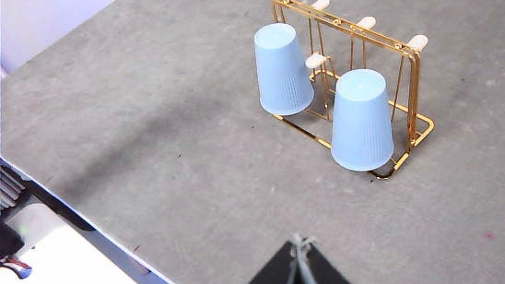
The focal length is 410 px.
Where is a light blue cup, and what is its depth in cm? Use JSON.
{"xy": [286, 88], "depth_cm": 54.2}
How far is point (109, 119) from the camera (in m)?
0.711
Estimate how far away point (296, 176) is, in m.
0.588
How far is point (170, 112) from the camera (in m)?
0.702
